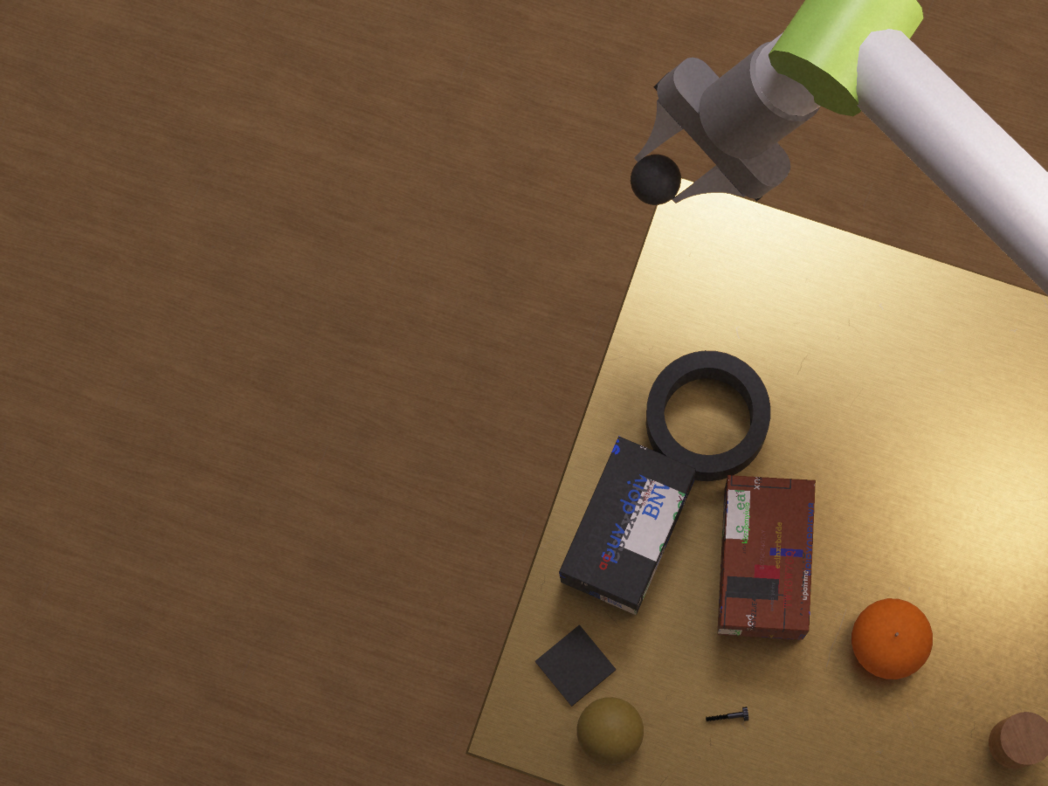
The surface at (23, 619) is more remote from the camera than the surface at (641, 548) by 1.02 m.
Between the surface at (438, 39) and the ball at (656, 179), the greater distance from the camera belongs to the surface at (438, 39).
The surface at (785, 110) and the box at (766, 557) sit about 0.45 m from each other.
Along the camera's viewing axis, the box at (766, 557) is 2.15 m out.
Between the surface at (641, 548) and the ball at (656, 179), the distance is 0.34 m.
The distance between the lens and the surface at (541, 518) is 3.17 m.
